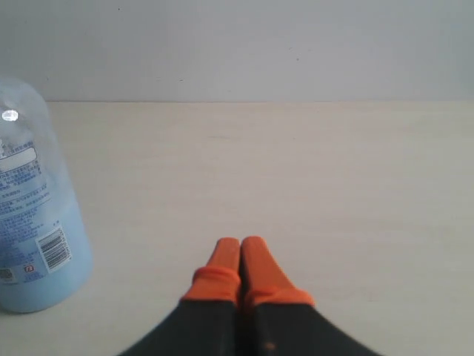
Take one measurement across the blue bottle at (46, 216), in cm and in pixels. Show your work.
True size ≈ 16.7 cm
Edge pixels: (46, 105), (46, 307)
Size in the image = 307 - 105 = 202 px
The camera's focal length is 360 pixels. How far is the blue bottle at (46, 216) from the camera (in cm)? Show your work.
Distance from the camera = focal length · true size / size in the image = 360 · 16.7 / 202 = 29.8 cm
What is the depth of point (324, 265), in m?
0.35
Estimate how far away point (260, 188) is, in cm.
46.0
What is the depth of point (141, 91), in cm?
69.0
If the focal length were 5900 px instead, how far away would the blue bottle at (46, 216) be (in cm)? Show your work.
Distance from the camera = focal length · true size / size in the image = 5900 · 16.7 / 202 = 487.8 cm
